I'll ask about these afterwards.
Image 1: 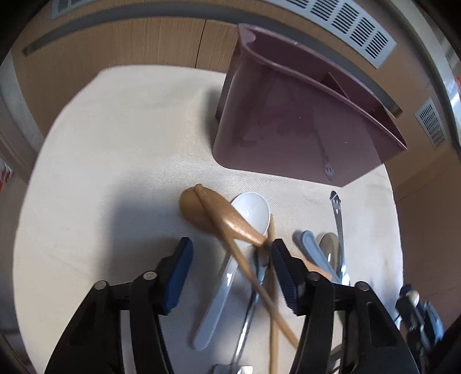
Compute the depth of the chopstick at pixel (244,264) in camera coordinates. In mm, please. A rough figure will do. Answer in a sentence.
Relative to the camera, the chopstick at pixel (244,264) sits at a depth of 125 millimeters.
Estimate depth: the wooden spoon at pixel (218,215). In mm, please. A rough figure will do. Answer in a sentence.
As far as I can tell, the wooden spoon at pixel (218,215) is 127 millimeters from the camera.
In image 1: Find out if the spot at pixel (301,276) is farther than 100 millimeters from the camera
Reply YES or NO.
NO.
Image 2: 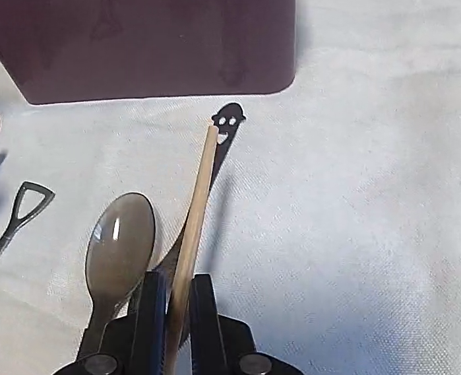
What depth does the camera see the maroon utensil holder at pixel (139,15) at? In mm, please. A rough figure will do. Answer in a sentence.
The maroon utensil holder at pixel (139,15) sits 184 millimeters from the camera.
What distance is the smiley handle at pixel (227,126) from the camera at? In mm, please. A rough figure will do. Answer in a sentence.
From the lens, the smiley handle at pixel (227,126) is about 211 millimeters away.
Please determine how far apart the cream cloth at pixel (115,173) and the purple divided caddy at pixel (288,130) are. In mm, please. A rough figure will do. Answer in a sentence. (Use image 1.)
From the cream cloth at pixel (115,173) to the purple divided caddy at pixel (288,130) it is 142 millimeters.
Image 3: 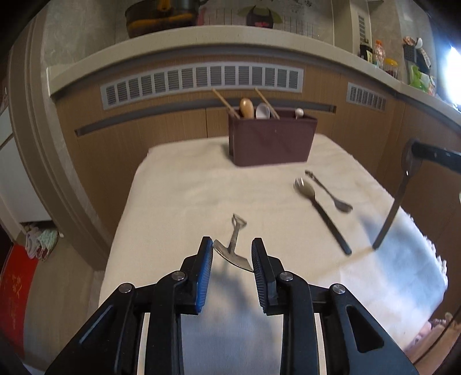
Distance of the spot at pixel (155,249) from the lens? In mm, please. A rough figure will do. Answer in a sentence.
The camera depth at the spot at pixel (155,249) is 213 millimeters.
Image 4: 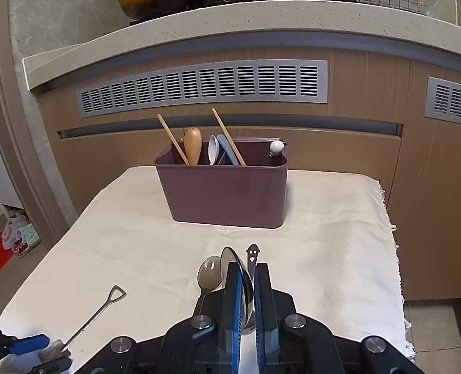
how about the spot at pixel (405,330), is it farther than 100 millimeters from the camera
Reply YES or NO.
YES.
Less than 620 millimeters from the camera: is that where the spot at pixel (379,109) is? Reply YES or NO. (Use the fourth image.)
YES.
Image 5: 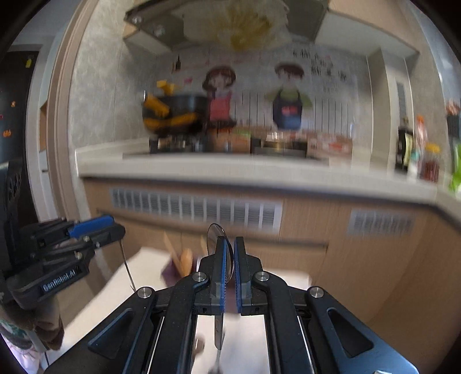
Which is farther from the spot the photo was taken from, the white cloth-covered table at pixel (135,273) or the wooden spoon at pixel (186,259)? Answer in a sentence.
Between the wooden spoon at pixel (186,259) and the white cloth-covered table at pixel (135,273), the one that lies farther from the camera is the white cloth-covered table.
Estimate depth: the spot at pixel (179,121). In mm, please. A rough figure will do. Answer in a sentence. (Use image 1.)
The spot at pixel (179,121) lies at roughly 170 millimeters from the camera.
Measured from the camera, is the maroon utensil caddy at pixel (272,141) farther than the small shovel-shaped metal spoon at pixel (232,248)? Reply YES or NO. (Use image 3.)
YES.
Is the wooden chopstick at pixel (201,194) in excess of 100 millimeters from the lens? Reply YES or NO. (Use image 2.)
YES.
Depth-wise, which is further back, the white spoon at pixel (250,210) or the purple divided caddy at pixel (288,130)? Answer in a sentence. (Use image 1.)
Looking at the white spoon at pixel (250,210) and the purple divided caddy at pixel (288,130), the one further back is the white spoon.
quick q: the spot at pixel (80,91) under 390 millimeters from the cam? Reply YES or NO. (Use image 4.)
NO.
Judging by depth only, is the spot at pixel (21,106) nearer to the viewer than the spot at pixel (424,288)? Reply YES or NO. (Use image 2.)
NO.
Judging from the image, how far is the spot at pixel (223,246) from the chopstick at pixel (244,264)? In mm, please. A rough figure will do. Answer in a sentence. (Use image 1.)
Between the spot at pixel (223,246) and the chopstick at pixel (244,264), the distance is 22 millimeters.
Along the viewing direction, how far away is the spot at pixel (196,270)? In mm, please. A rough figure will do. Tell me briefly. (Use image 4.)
The depth of the spot at pixel (196,270) is 326 millimeters.
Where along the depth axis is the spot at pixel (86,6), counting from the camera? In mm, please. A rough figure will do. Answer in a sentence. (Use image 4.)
From the lens, the spot at pixel (86,6) is about 697 millimeters away.
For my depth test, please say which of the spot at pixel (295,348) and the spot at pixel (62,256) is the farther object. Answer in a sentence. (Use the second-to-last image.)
Between the spot at pixel (295,348) and the spot at pixel (62,256), the object deeper in the scene is the spot at pixel (62,256).
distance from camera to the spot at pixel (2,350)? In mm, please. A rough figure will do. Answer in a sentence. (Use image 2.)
Measured from the camera, the spot at pixel (2,350) is 149 millimeters away.
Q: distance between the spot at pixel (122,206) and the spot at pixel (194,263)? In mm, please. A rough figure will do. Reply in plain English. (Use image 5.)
Straight-line distance, the spot at pixel (122,206) to the spot at pixel (194,263): 372 millimeters.
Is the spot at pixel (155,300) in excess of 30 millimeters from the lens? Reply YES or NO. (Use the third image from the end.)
YES.
